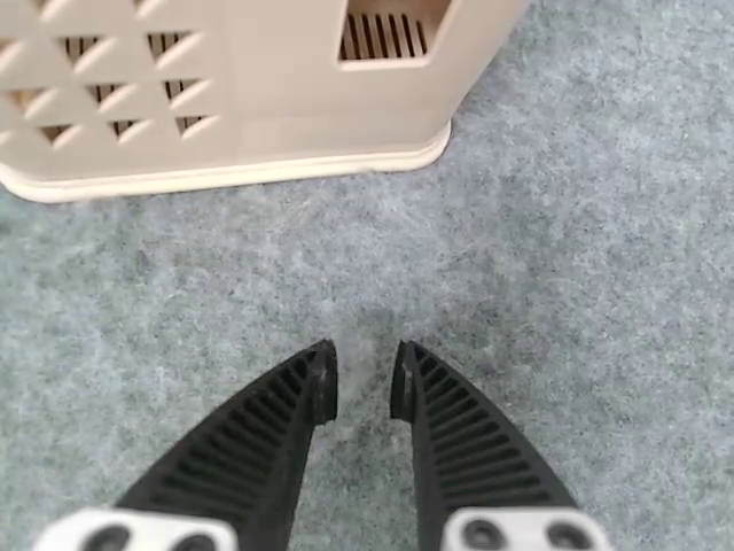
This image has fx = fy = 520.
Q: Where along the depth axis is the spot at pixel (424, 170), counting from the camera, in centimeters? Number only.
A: 17.4
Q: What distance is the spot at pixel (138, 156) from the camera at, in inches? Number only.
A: 5.5
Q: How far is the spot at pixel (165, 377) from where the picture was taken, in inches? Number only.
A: 5.7
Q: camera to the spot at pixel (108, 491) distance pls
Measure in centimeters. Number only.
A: 13.5
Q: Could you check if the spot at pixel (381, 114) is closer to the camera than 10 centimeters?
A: no
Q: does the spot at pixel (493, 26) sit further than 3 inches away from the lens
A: yes
